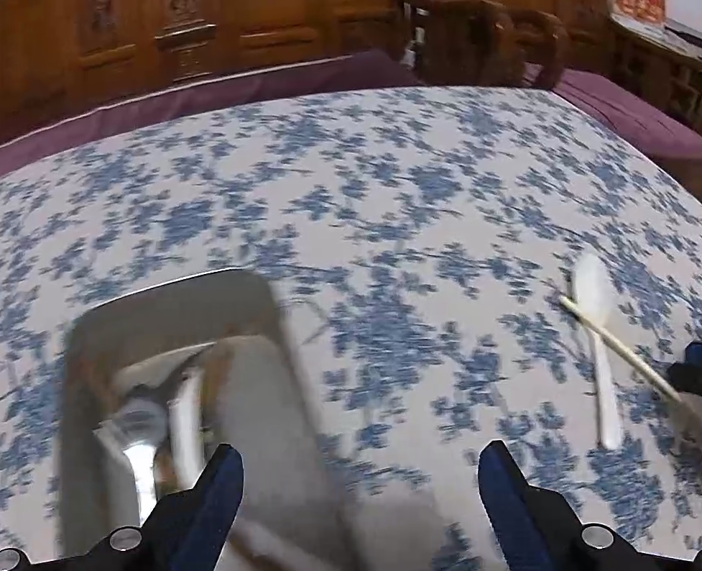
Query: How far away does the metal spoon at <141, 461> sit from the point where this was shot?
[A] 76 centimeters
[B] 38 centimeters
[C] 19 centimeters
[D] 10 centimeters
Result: C
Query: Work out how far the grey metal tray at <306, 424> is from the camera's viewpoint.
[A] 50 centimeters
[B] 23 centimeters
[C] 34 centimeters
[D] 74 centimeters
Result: B
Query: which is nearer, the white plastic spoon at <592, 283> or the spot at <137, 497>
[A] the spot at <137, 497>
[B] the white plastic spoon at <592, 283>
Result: A
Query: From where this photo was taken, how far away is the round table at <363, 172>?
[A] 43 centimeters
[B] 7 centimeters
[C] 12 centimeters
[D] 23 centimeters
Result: A
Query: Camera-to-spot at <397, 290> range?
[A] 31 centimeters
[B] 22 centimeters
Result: A
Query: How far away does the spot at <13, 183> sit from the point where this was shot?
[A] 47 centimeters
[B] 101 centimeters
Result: A
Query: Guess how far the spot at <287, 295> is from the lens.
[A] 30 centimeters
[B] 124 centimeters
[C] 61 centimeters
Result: A
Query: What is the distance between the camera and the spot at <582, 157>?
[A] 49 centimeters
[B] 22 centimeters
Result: A
